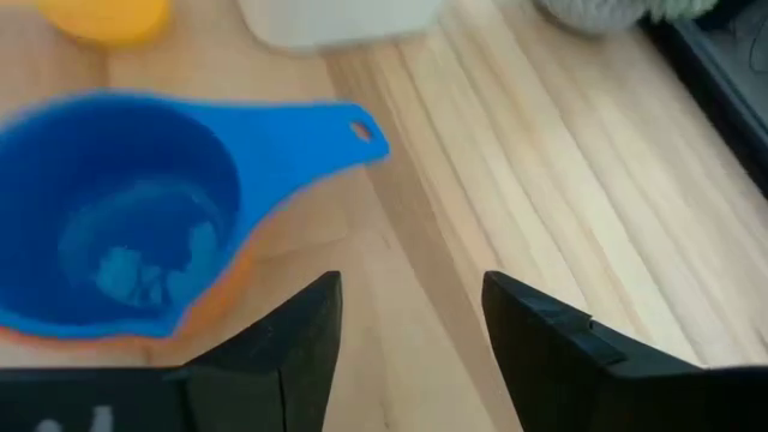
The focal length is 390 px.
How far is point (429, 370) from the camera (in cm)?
18.0
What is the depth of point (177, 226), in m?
0.171
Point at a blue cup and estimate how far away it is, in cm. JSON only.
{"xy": [145, 178], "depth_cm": 16.6}
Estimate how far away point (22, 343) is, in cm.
14.7
